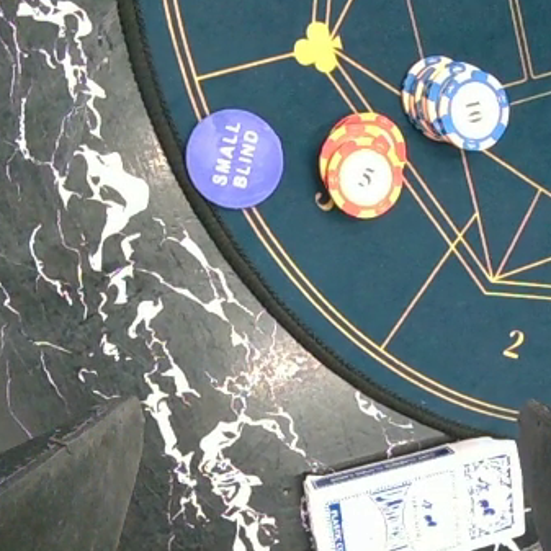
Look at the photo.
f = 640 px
distance from fingertips to the purple SMALL BLIND disc (cm): 20.2
